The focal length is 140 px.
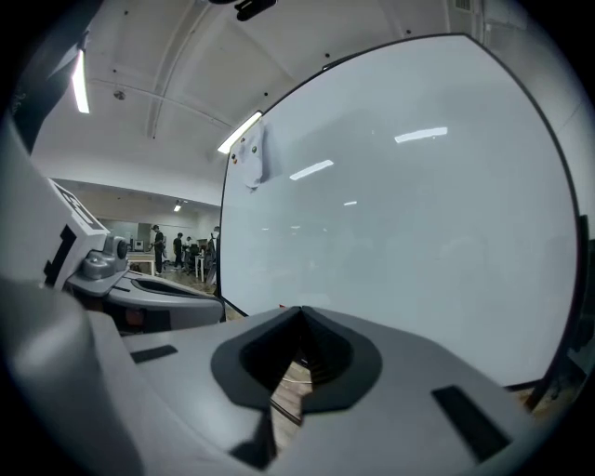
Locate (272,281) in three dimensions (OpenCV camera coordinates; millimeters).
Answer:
(-82, 132, 412)

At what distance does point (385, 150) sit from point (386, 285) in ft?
0.84

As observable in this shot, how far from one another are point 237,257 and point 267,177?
1.153 feet

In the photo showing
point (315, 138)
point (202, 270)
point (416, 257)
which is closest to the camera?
point (416, 257)

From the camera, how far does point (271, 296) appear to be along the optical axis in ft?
1.35

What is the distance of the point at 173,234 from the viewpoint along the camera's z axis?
4.28 m

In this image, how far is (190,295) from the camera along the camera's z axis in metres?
0.11

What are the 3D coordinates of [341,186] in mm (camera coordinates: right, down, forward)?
(89, -111, 285)

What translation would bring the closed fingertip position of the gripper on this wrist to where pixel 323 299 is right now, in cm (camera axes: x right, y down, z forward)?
(5.9, 8.6, 19.2)

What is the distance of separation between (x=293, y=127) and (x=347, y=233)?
396 mm

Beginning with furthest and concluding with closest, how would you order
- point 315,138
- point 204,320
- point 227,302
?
point 227,302 > point 315,138 > point 204,320

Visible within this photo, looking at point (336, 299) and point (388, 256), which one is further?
point (336, 299)

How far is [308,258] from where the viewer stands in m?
0.33

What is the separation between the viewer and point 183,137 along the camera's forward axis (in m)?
2.12

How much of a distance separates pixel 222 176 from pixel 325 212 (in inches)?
167.87

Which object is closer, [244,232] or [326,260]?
[326,260]

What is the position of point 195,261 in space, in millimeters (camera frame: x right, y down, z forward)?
(-3424, 783, 3970)

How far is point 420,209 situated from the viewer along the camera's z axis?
0.618ft

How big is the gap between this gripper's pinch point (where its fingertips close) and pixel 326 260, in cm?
20.4

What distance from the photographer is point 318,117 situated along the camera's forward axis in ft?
1.09

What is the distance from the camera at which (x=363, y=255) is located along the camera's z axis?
9.86 inches

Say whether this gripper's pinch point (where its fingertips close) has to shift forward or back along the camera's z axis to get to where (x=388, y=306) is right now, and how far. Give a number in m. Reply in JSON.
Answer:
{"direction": "forward", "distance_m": 0.106}

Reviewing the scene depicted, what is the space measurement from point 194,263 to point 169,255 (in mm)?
1248

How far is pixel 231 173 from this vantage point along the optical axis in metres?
0.70

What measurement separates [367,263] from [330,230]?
0.10m

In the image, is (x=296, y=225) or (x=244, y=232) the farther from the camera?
(x=244, y=232)

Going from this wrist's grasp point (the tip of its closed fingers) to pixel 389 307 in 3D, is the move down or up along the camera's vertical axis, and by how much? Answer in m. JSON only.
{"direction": "down", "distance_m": 0.070}
